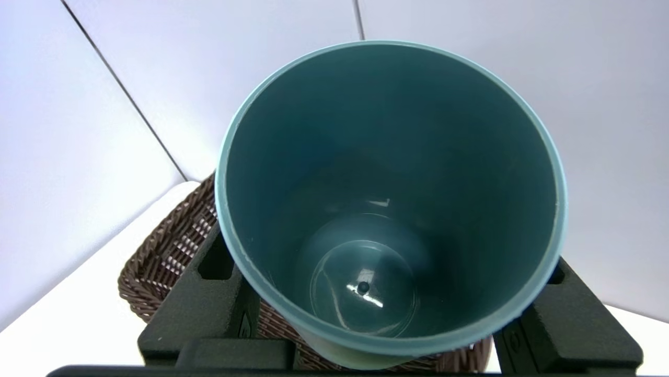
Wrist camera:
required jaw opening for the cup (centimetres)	7
